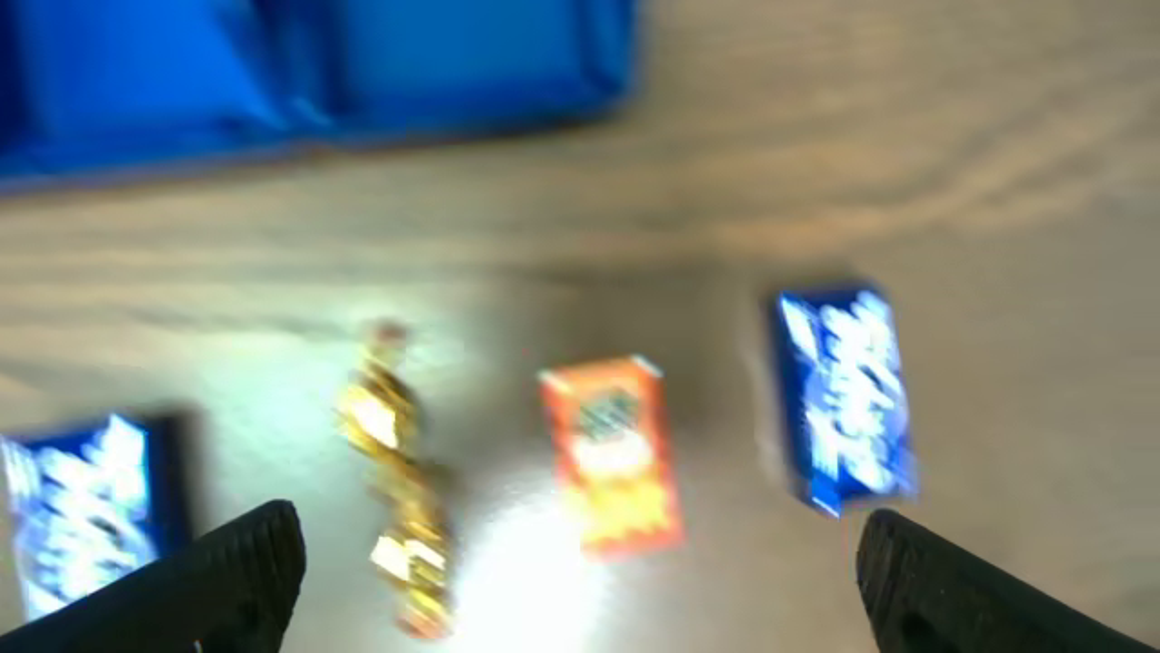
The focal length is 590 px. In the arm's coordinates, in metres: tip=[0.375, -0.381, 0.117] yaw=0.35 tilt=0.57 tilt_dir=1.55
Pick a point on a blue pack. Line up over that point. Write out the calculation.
Blue pack: pixel (836, 341)
Where the gripper would land: (514, 444)
Offset right in the picture ~ 0.111 m
Offset up in the picture ~ 0.039 m
Picture right, in the arm's axes = (cos(yaw), sin(yaw)) = (cos(0.35), sin(0.35)) = (0.939, 0.343)
Picture up, in the arm's axes = (-sin(yaw), cos(yaw)) = (-0.343, 0.939)
Move = offset right * picture right + offset up * picture up = 0.111 * (0.939, 0.343) + 0.039 * (-0.343, 0.939) = (0.091, 0.075) m
Target = tip + move = (0.375, -0.381) + (0.091, 0.075) = (0.466, -0.306) m
Length of the move = sqrt(0.091**2 + 0.075**2) = 0.118 m
Lined up already (within 0.02 m)? 0.118 >= 0.02, so no
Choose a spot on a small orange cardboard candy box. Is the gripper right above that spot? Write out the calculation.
Small orange cardboard candy box: pixel (602, 396)
Where the gripper would land: (514, 444)
Offset right in the picture ~ 0.029 m
Offset up in the picture ~ 0.018 m
Picture right, in the arm's axes = (cos(yaw), sin(yaw)) = (cos(0.35), sin(0.35)) = (0.939, 0.343)
Picture up, in the arm's axes = (-sin(yaw), cos(yaw)) = (-0.343, 0.939)
Move = offset right * picture right + offset up * picture up = 0.029 * (0.939, 0.343) + 0.018 * (-0.343, 0.939) = (0.021, 0.027) m
Target = tip + move = (0.375, -0.381) + (0.021, 0.027) = (0.396, -0.354) m
Length of the move = sqrt(0.021**2 + 0.027**2) = 0.034 m
Lined up (within 0.02 m)? 0.034 >= 0.02, so no
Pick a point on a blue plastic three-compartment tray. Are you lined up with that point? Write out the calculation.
Blue plastic three-compartment tray: pixel (147, 80)
Where the gripper would land: (514, 444)
Offset right in the picture ~ -0.129 m
Offset up in the picture ~ 0.125 m
Picture right, in the arm's axes = (cos(yaw), sin(yaw)) = (cos(0.35), sin(0.35)) = (0.939, 0.343)
Picture up, in the arm's axes = (-sin(yaw), cos(yaw)) = (-0.343, 0.939)
Move = offset right * picture right + offset up * picture up = -0.129 * (0.939, 0.343) + 0.125 * (-0.343, 0.939) = (-0.164, 0.073) m
Target = tip + move = (0.375, -0.381) + (-0.164, 0.073) = (0.211, -0.308) m
Length of the move = sqrt((-0.164)**2 + 0.073**2) = 0.180 m
Lined up (within 0.02 m)? 0.180 >= 0.02, so no
